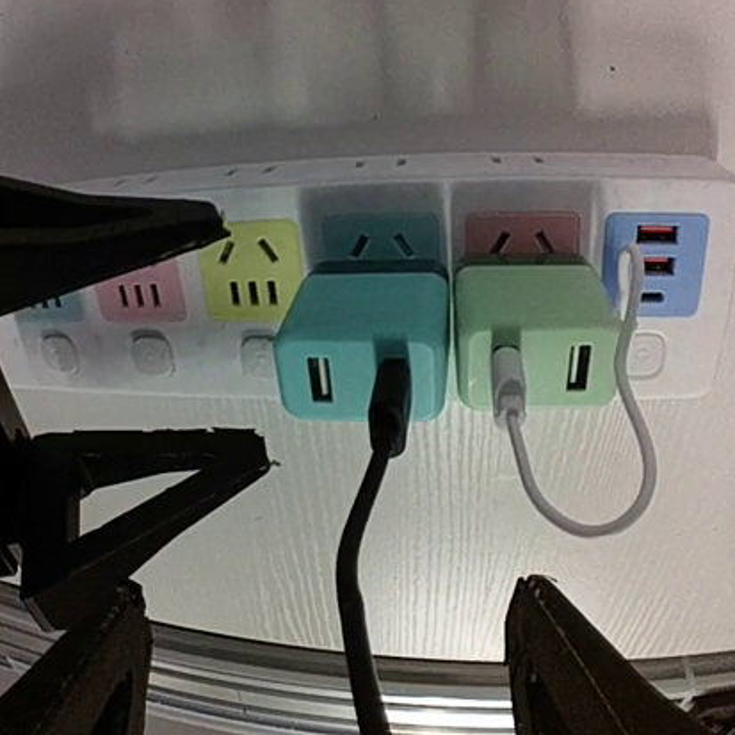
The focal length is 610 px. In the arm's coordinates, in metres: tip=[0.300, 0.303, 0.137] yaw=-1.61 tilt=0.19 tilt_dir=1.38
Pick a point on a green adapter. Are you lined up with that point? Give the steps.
Green adapter: pixel (533, 335)
Where the gripper would land: (371, 419)
Offset right in the image ≈ 0.036 m
Offset up in the image ≈ 0.024 m
Image right, in the arm's axes = (cos(yaw), sin(yaw)) = (cos(-1.61), sin(-1.61)) = (-0.039, -0.999)
Image up, in the arm's axes = (-sin(yaw), cos(yaw)) = (0.999, -0.039)
Move = offset right × image right + offset up × image up = 0.036 × (-0.039, -0.999) + 0.024 × (0.999, -0.039) = (0.023, -0.037) m
Target = tip + move = (0.300, 0.303) + (0.023, -0.037) = (0.323, 0.266) m
Length of the move = √(0.023² + (-0.037)²) = 0.044 m
Lined up (within 0.02 m)? 0.044 ≥ 0.02, so no
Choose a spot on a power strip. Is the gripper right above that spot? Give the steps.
Power strip: pixel (360, 178)
Where the gripper would land: (371, 419)
Offset right in the image ≈ -0.010 m
Offset up in the image ≈ 0.048 m
Image right, in the arm's axes = (cos(yaw), sin(yaw)) = (cos(-1.61), sin(-1.61)) = (-0.039, -0.999)
Image up, in the arm's axes = (-sin(yaw), cos(yaw)) = (0.999, -0.039)
Move = offset right × image right + offset up × image up = -0.010 × (-0.039, -0.999) + 0.048 × (0.999, -0.039) = (0.048, 0.008) m
Target = tip + move = (0.300, 0.303) + (0.048, 0.008) = (0.348, 0.311) m
Length of the move = √(0.048² + 0.008²) = 0.049 m
Lined up (within 0.02 m)? 0.049 ≥ 0.02, so no
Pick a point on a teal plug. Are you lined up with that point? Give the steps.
Teal plug: pixel (360, 344)
Where the gripper would land: (371, 419)
Offset right in the image ≈ -0.004 m
Offset up in the image ≈ 0.021 m
Image right, in the arm's axes = (cos(yaw), sin(yaw)) = (cos(-1.61), sin(-1.61)) = (-0.039, -0.999)
Image up, in the arm's axes = (-sin(yaw), cos(yaw)) = (0.999, -0.039)
Move = offset right × image right + offset up × image up = -0.004 × (-0.039, -0.999) + 0.021 × (0.999, -0.039) = (0.021, 0.003) m
Target = tip + move = (0.300, 0.303) + (0.021, 0.003) = (0.321, 0.306) m
Length of the move = √(0.021² + 0.003²) = 0.021 m
Lined up (within 0.02 m)? 0.021 ≥ 0.02, so no
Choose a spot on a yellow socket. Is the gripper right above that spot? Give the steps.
Yellow socket: pixel (253, 271)
Where the gripper would land: (371, 419)
Offset right in the image ≈ -0.044 m
Offset up in the image ≈ 0.017 m
Image right, in the arm's axes = (cos(yaw), sin(yaw)) = (cos(-1.61), sin(-1.61)) = (-0.039, -0.999)
Image up, in the arm's axes = (-sin(yaw), cos(yaw)) = (0.999, -0.039)
Move = offset right × image right + offset up × image up = -0.044 × (-0.039, -0.999) + 0.017 × (0.999, -0.039) = (0.019, 0.043) m
Target = tip + move = (0.300, 0.303) + (0.019, 0.043) = (0.319, 0.346) m
Length of the move = √(0.019² + 0.043²) = 0.047 m
Lined up (within 0.02 m)? 0.047 ≥ 0.02, so no
